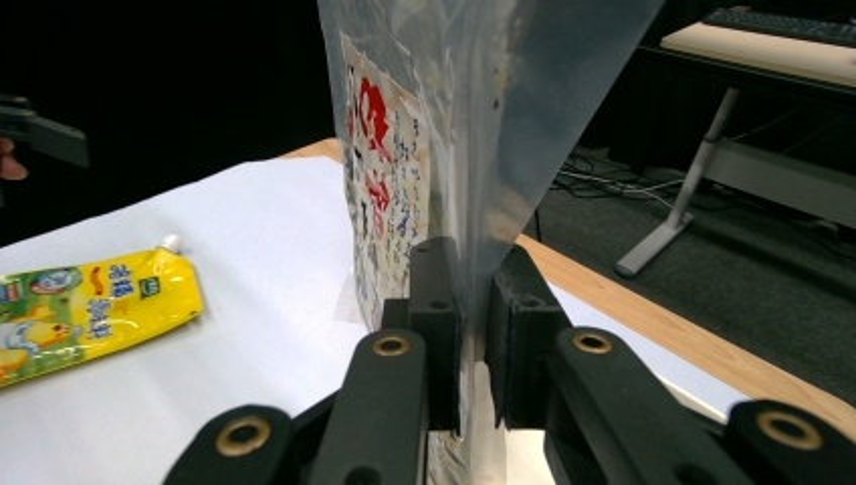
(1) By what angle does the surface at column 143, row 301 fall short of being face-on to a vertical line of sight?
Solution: 3°
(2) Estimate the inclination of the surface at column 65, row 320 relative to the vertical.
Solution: 72°
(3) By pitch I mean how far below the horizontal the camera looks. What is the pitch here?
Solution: 39°
